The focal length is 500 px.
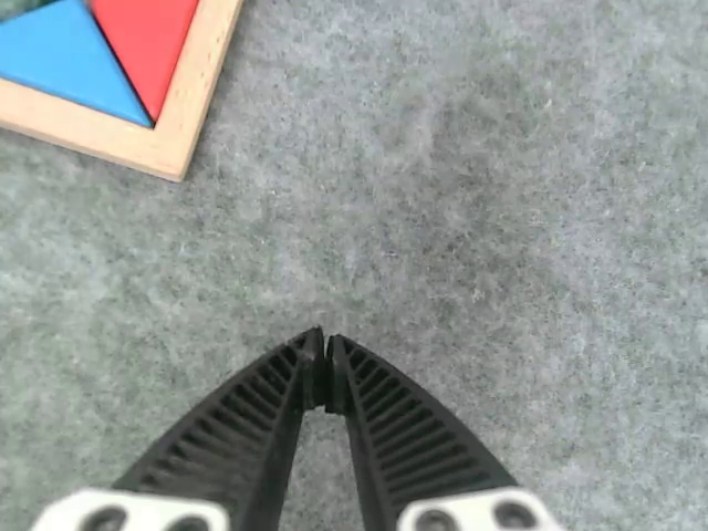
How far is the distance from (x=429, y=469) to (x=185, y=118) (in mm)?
101

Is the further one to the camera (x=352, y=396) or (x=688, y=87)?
(x=688, y=87)

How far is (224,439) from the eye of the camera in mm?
90

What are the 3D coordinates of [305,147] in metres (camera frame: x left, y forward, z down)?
(0.017, 0.144, -0.034)

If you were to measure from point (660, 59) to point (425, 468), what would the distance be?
17.6cm

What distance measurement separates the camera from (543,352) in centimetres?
15.9

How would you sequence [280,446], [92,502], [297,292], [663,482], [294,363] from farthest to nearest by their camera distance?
[663,482] > [297,292] > [294,363] > [280,446] > [92,502]

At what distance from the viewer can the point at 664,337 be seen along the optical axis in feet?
0.56

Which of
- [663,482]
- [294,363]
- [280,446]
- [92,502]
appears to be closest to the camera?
[92,502]

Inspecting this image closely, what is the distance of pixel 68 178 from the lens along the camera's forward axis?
0.12 metres

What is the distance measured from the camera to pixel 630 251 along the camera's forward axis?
171 mm

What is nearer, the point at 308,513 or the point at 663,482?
the point at 308,513

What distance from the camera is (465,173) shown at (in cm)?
15.6

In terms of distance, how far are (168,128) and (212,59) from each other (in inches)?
0.86

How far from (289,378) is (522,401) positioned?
8.1 cm

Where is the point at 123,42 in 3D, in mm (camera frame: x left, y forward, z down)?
(59, 123, -55)

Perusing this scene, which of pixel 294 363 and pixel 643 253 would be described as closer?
pixel 294 363

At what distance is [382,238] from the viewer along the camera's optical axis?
0.15 m

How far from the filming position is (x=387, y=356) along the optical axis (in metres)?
0.14

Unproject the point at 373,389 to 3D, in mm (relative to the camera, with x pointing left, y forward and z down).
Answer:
(-2, 106, 26)

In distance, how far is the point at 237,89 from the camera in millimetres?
140

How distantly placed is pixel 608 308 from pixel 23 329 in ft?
0.56

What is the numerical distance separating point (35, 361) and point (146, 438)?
3.2 cm
